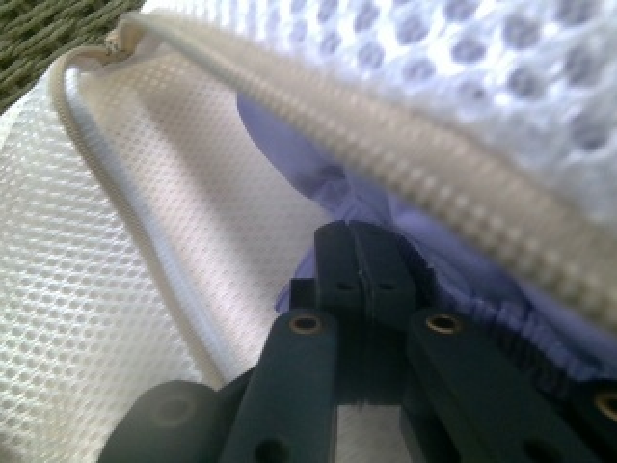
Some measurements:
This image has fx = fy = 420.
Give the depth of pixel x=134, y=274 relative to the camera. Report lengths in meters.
Around 0.127 metres.
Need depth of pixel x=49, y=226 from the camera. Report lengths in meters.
Around 0.131 metres.
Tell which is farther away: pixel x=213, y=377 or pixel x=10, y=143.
Pixel x=10, y=143.
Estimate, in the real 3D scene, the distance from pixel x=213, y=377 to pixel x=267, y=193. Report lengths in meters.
Around 0.061 metres.
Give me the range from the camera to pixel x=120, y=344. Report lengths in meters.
Around 0.121 metres.
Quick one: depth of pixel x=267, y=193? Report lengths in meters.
Around 0.140 metres.
